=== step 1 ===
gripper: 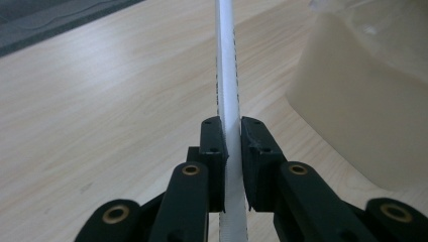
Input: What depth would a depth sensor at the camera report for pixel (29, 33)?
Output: Approximately 119.6 cm
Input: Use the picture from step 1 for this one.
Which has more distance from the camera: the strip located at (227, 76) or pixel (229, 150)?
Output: The strip located at (227, 76)
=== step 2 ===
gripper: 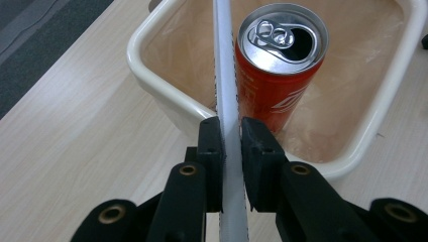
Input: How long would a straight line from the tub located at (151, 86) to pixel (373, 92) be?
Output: Approximately 13.3 cm
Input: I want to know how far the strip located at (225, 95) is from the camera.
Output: Approximately 11.8 cm
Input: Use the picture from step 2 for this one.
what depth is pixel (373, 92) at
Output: Approximately 12.9 cm
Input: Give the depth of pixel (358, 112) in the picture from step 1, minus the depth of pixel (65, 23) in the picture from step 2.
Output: -106.9 cm
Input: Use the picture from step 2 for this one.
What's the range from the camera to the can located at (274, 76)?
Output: Approximately 12.9 cm
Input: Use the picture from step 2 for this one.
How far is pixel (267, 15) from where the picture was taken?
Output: Approximately 13.9 cm
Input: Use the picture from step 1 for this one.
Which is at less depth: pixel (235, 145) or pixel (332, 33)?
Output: Pixel (235, 145)
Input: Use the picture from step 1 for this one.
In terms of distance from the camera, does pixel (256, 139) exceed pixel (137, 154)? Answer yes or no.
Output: No
